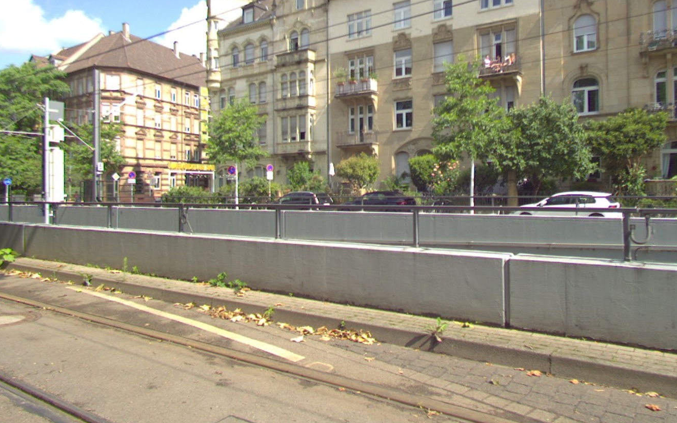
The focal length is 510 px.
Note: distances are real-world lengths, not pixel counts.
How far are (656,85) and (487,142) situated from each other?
12230 mm

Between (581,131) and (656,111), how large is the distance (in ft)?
20.1

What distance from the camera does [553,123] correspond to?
990 inches

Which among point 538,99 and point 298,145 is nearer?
point 538,99

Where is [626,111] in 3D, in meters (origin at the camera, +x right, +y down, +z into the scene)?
(15.41, -5.22, 26.94)

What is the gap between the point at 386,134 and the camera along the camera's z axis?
36449 millimetres

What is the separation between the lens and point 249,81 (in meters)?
44.4

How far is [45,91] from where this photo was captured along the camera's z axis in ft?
191

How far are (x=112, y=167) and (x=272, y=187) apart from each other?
1514cm

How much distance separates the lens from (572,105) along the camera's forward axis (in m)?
29.3

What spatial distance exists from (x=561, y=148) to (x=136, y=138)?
51.7 meters

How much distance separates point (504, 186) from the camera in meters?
29.8

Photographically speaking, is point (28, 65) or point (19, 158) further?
point (28, 65)

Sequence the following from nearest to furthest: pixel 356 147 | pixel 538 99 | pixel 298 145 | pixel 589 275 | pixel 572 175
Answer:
pixel 589 275 → pixel 572 175 → pixel 538 99 → pixel 356 147 → pixel 298 145

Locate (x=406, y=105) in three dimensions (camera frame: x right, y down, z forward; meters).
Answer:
(5.29, -7.97, 39.18)

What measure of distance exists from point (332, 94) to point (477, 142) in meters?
19.3

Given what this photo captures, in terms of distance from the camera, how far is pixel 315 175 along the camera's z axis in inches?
1589

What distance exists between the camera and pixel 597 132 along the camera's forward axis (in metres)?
26.7

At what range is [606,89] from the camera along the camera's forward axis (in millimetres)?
28036

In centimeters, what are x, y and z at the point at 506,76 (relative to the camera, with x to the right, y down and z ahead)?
(1020, -795, 3034)

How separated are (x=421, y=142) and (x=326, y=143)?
8058 millimetres

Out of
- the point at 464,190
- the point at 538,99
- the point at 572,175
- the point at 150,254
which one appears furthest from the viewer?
the point at 538,99

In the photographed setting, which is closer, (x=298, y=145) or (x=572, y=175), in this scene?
(x=572, y=175)
